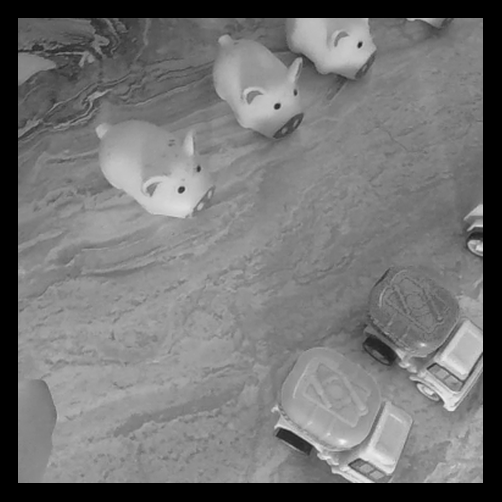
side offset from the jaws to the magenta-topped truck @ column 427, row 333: 0.048 m to the right
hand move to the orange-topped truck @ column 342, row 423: 0.018 m to the right / 0.042 m down / 0.032 m forward
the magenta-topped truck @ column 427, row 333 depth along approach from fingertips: 0.057 m
